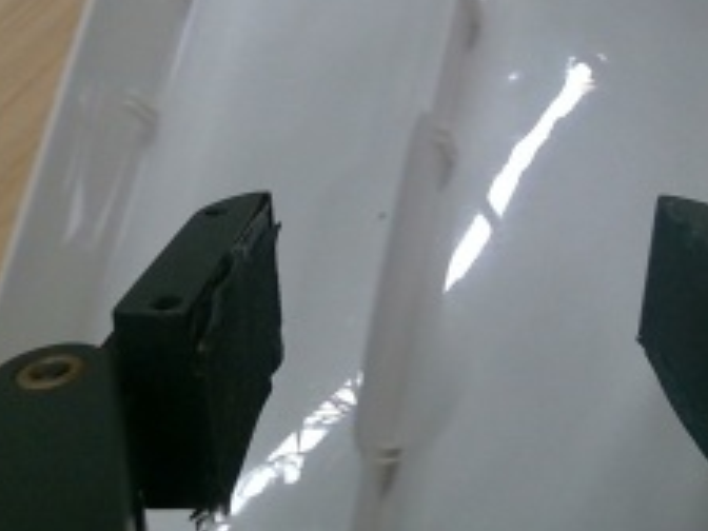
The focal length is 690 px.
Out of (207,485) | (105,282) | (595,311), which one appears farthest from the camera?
(105,282)

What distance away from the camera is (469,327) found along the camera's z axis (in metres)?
0.157

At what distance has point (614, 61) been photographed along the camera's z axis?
6.39 inches

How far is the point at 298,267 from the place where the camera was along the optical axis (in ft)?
0.557

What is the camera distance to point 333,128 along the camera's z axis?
0.176 metres

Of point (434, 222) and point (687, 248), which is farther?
point (434, 222)

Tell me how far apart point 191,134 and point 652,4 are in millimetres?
123

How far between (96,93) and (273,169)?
0.045m

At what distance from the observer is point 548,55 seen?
0.167 meters

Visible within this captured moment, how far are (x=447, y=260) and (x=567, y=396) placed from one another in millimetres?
41

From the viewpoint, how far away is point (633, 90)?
6.28 inches

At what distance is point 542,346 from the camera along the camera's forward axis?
0.152m

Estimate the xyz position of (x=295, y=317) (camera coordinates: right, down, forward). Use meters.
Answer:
(-0.014, 0.012, 0.167)

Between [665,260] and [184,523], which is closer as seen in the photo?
[665,260]

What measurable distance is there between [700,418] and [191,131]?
145 mm

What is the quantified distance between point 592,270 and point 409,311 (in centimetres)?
4.3

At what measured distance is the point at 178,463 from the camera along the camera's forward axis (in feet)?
0.266

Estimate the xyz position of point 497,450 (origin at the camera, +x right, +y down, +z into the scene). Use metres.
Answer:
(0.032, 0.041, 0.149)

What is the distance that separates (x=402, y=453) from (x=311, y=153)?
77 millimetres

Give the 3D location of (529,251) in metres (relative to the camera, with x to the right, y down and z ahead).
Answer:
(0.041, -0.003, 0.157)

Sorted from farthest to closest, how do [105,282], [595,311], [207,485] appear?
1. [105,282]
2. [595,311]
3. [207,485]

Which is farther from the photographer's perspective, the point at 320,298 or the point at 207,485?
the point at 320,298

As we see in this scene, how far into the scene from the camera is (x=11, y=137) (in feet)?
0.662
